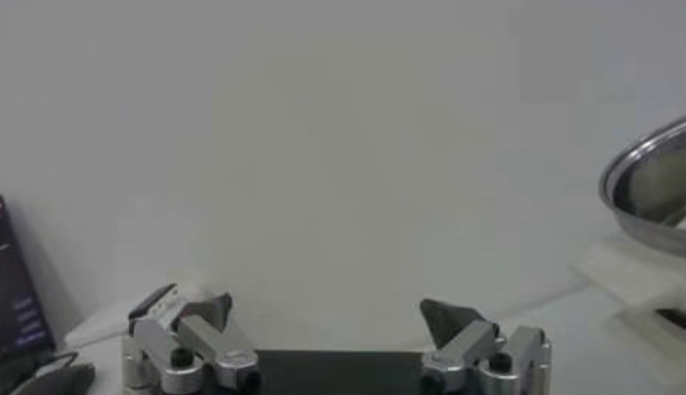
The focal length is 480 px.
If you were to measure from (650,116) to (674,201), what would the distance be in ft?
0.731

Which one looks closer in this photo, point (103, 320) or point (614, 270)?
point (614, 270)

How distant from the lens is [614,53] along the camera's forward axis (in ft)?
1.934

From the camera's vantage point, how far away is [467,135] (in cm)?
63.0

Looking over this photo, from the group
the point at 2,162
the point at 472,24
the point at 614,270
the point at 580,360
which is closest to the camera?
the point at 614,270

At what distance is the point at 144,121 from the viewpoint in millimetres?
669

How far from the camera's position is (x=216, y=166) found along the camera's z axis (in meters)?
0.673

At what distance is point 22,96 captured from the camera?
2.226 feet

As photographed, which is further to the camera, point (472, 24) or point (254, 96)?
point (254, 96)

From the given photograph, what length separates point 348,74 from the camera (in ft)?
2.058

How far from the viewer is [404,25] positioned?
1.991 feet

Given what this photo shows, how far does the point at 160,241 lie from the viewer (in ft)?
2.313

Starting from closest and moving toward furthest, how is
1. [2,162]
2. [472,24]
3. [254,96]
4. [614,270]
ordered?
[614,270] < [472,24] < [254,96] < [2,162]

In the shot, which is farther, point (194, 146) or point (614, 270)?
point (194, 146)

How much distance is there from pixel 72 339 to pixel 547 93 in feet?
2.376

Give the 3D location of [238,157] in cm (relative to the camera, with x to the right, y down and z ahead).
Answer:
(-14.7, -5.6, 66.7)

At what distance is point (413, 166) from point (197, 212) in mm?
313

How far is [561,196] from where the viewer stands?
63.6 cm

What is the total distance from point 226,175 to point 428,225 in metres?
0.287

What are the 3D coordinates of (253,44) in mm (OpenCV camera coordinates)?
(-120, -203, 631)

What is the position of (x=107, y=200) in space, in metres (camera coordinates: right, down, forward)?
(-0.353, 0.004, 0.700)

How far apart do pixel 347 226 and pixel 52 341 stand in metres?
0.483

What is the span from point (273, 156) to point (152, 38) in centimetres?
23.3
